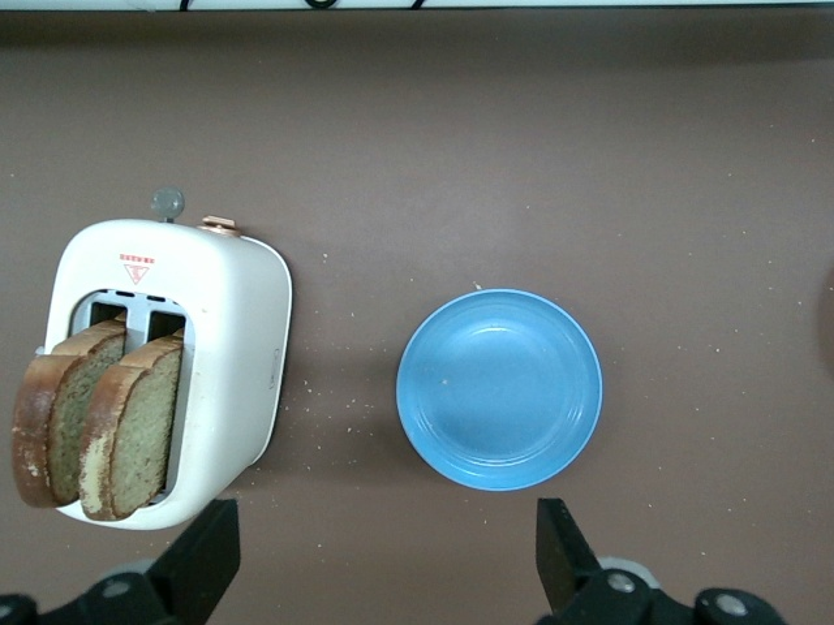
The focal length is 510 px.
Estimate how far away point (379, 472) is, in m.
0.52
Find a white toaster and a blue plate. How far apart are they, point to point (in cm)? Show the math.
White toaster: at (230, 352), depth ≈ 36.0 cm
Blue plate: at (498, 389), depth ≈ 50.6 cm
Difference across the image ≈ 21.9 cm
Depth difference = 50.6 - 36.0 = 14.6 cm
Total distance = sqrt(difference across the image^2 + depth difference^2) = sqrt(21.9^2 + 14.6^2) = 26.3 cm
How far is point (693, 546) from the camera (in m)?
0.52
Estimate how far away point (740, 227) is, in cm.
50.1
